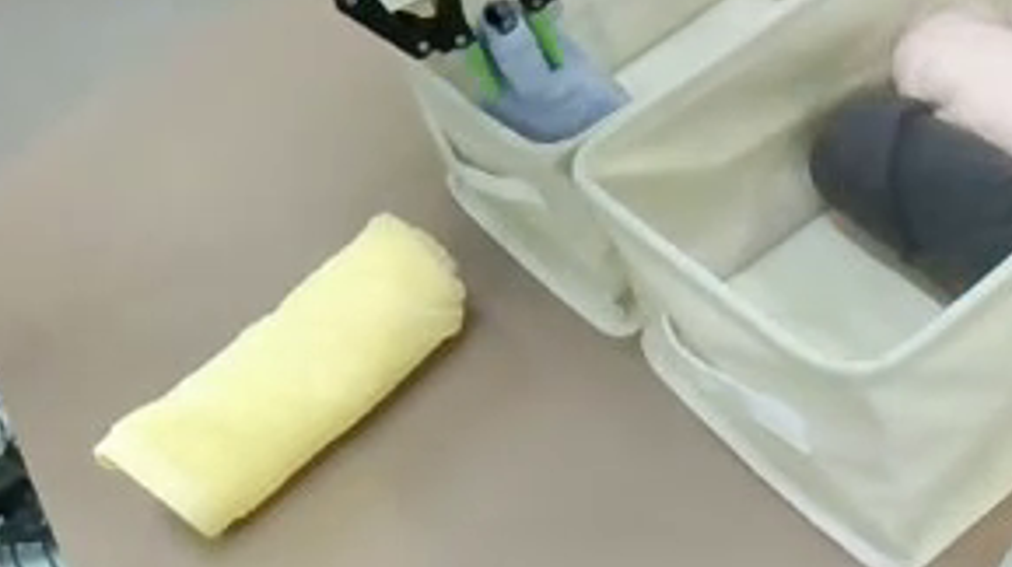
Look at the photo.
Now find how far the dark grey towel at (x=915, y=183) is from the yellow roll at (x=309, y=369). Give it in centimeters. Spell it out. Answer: Thirty-five centimetres
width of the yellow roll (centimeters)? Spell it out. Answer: Eight centimetres
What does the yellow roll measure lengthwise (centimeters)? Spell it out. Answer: Twenty-two centimetres
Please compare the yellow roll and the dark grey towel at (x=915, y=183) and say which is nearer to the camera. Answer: The dark grey towel
